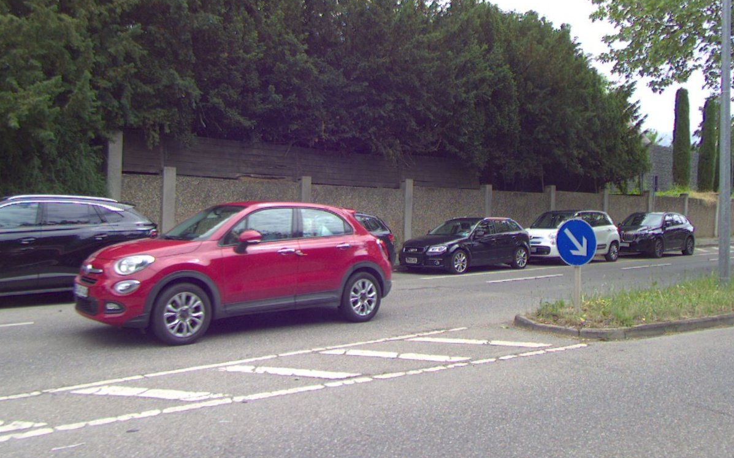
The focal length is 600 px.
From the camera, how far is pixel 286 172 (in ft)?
55.2

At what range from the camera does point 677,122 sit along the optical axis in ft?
119

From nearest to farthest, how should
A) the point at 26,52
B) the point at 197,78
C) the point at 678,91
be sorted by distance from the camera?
1. the point at 26,52
2. the point at 197,78
3. the point at 678,91

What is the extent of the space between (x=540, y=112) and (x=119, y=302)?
56.7 feet

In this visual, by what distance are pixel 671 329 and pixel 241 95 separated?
1113 cm

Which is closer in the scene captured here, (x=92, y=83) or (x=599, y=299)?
(x=599, y=299)

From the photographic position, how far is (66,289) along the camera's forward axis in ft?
33.3

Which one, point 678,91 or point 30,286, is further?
point 678,91

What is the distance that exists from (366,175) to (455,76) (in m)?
4.00

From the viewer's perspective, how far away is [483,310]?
885 centimetres

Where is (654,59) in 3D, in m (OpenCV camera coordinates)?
(7.66, -4.37, 16.49)

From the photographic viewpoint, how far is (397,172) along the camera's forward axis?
64.8 feet

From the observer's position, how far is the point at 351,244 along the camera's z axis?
808 centimetres

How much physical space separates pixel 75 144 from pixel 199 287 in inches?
299

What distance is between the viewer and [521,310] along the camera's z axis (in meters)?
8.16

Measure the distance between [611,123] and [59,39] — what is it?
73.2 feet

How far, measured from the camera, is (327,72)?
639 inches

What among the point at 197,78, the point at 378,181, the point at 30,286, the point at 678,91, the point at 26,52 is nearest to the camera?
the point at 30,286

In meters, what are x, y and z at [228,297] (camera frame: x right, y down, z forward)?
(-1.59, 0.75, 6.84)

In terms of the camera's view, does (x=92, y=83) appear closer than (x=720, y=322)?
No

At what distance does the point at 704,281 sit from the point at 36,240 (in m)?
10.5

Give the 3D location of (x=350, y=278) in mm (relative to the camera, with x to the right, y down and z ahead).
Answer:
(-227, 623, 8029)

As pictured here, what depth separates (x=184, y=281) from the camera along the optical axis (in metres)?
6.82
